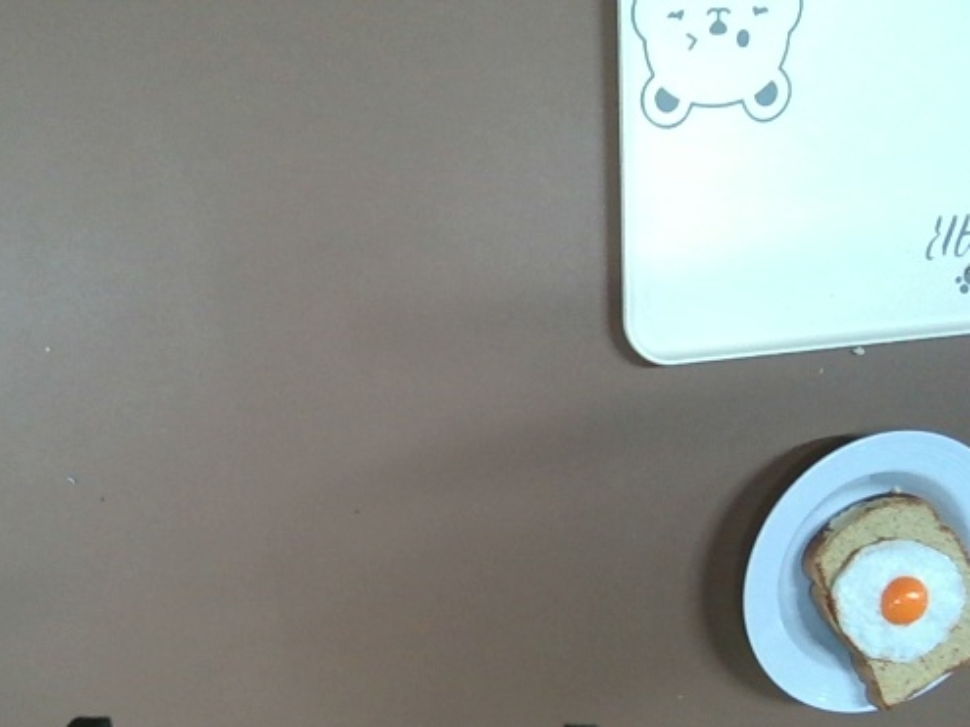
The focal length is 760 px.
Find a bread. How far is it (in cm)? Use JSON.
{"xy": [874, 520], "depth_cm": 55.1}
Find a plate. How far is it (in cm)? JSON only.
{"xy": [796, 647], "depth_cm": 56.8}
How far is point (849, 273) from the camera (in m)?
0.533
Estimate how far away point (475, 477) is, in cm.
53.2
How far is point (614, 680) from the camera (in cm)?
58.3
